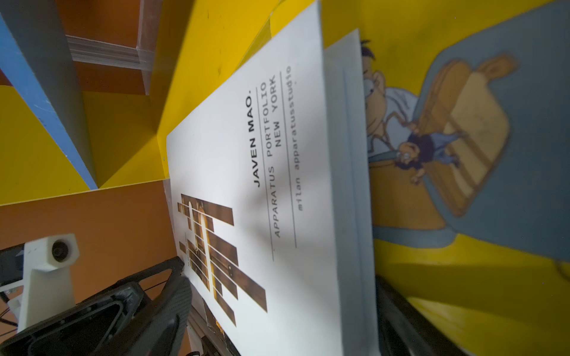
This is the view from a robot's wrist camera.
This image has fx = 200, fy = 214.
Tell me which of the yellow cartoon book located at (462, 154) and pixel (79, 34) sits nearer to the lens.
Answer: yellow cartoon book located at (462, 154)
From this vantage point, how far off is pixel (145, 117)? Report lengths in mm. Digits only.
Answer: 468
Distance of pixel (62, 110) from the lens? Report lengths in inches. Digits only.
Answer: 7.0
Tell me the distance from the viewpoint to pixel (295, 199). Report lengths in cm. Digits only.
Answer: 8.2
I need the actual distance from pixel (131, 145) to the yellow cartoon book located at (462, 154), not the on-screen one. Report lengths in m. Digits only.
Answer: 0.540
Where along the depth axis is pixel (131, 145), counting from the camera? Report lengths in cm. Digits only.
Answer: 44.1
